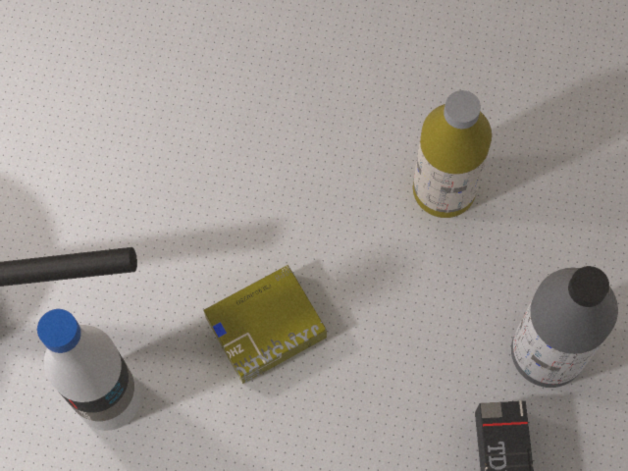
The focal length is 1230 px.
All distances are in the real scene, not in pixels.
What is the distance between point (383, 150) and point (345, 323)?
18.3 cm

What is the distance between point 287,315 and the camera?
1139 mm

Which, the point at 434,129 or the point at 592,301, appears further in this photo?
the point at 434,129

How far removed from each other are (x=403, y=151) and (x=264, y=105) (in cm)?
14.9

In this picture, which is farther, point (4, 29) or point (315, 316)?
point (4, 29)

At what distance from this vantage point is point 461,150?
1074 millimetres

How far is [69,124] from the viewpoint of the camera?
1242mm

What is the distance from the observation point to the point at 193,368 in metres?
1.151

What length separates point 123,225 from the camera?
3.947 feet

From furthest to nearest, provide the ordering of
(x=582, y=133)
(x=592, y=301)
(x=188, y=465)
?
(x=582, y=133), (x=188, y=465), (x=592, y=301)

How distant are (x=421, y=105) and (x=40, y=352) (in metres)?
0.446

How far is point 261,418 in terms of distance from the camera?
1134 mm

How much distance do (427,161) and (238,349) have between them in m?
0.242

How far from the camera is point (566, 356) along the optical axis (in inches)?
40.91

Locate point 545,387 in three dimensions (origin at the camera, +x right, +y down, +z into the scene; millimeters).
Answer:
(213, 140, 1140)

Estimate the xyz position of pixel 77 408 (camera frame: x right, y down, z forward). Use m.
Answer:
(-0.203, 0.148, 1.058)

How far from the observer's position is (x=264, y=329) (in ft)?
3.724
